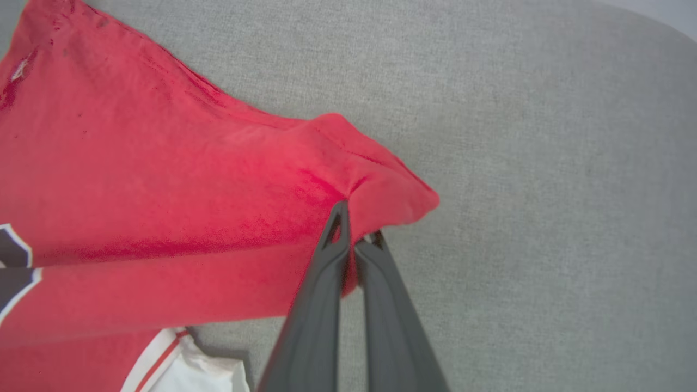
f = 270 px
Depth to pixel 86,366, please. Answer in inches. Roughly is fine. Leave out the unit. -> 7
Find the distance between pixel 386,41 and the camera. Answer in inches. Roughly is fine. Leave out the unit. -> 8
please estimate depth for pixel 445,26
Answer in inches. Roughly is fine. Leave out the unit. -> 8
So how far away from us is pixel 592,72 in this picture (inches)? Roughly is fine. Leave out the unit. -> 8
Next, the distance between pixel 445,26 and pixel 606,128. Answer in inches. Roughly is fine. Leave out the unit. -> 6
